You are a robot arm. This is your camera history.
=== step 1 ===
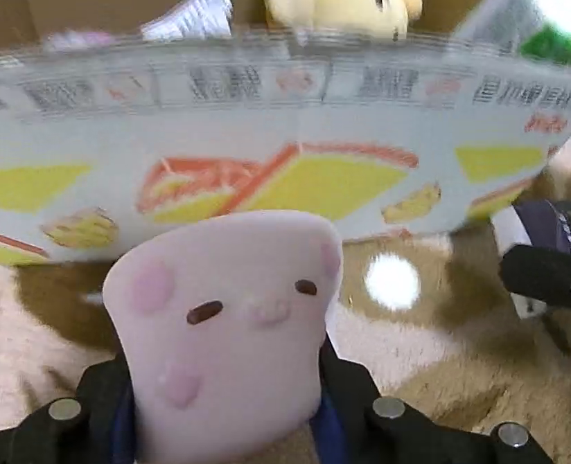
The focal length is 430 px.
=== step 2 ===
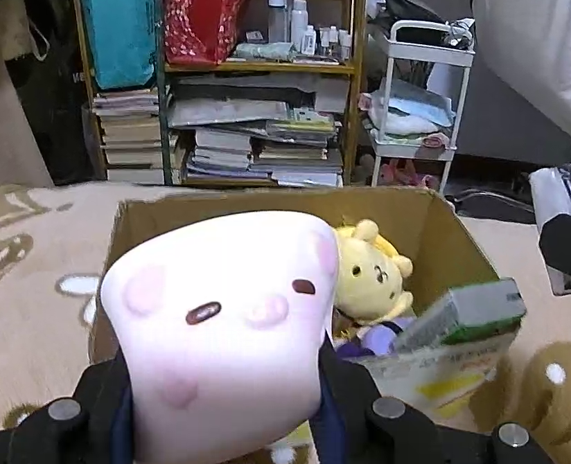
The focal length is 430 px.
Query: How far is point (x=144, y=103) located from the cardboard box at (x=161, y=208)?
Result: 77.0 cm
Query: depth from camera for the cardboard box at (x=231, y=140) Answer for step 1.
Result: 11.1 cm
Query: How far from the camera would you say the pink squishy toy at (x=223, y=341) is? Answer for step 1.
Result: 8.3 cm
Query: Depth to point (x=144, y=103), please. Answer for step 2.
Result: 95.8 cm
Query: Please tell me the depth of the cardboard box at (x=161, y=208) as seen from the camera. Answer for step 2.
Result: 29.2 cm
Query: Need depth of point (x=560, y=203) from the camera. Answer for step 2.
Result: 12.7 cm
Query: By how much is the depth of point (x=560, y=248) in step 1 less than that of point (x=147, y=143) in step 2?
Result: 87.9 cm
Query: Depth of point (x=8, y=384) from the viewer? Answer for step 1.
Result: 13.5 cm
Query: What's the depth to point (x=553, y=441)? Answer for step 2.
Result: 26.3 cm
